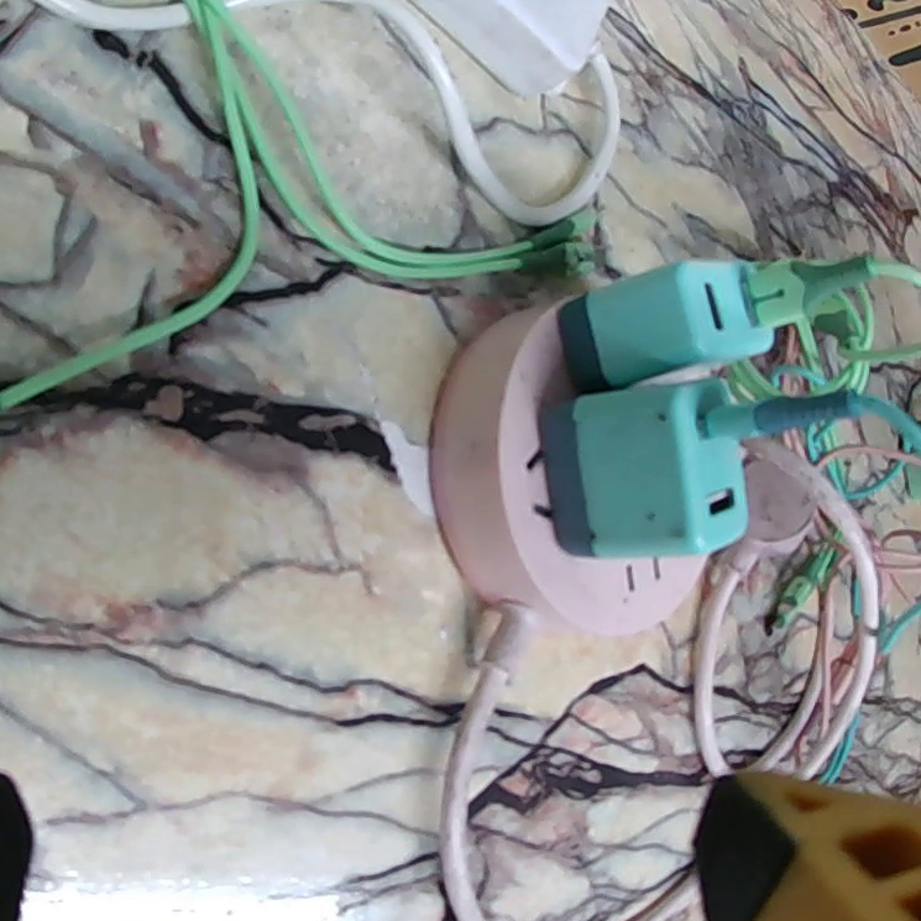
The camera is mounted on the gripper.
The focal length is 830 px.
Once the picture is rotated 180 degrees, which would have the smaller top-origin y pixel value, the pink round socket at (491, 491) or the white power strip at (529, 11)? Answer in JSON.
Answer:
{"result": "the pink round socket"}
Ranking the objects by how close they appear to the image's bottom edge, closest first, does the pink round socket at (491, 491) rank above the white power strip at (529, 11)? Answer in JSON.
Answer:
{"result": "yes"}
